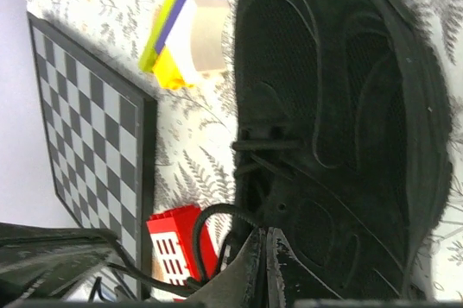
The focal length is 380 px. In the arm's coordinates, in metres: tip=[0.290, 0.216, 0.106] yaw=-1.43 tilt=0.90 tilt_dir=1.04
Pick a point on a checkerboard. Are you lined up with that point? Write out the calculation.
Checkerboard: pixel (99, 112)
Going straight down, the gripper lands at: (318, 211)
Gap right in the picture: about -0.351 m
Gap up in the picture: about 0.002 m
Picture right, in the arm's axes = (cos(yaw), sin(yaw)) = (cos(-1.43), sin(-1.43)) = (0.140, -0.990)
Picture up, in the arm's axes = (-sin(yaw), cos(yaw)) = (0.990, 0.140)
Move = gap right * picture right + gap up * picture up = -0.351 * (0.140, -0.990) + 0.002 * (0.990, 0.140) = (-0.047, 0.348) m
Target = tip + move = (0.290, 0.216) + (-0.047, 0.348) = (0.243, 0.564) m
Distance to move = sqrt((-0.047)^2 + 0.348^2) = 0.351 m
Lined up (within 0.02 m)? 0.351 >= 0.02, so no
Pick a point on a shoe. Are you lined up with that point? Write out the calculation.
Shoe: pixel (343, 166)
Going straight down, the gripper lands at: (318, 211)
Gap right in the picture: about 0.005 m
Gap up in the picture: about 0.020 m
Picture right, in the arm's axes = (cos(yaw), sin(yaw)) = (cos(-1.43), sin(-1.43)) = (0.140, -0.990)
Picture up, in the arm's axes = (-sin(yaw), cos(yaw)) = (0.990, 0.140)
Move = gap right * picture right + gap up * picture up = 0.005 * (0.140, -0.990) + 0.020 * (0.990, 0.140) = (0.021, -0.002) m
Target = tip + move = (0.290, 0.216) + (0.021, -0.002) = (0.311, 0.214) m
Distance to move = sqrt(0.021^2 + (-0.002)^2) = 0.021 m
Lined up (within 0.02 m)? 0.021 >= 0.02, so no
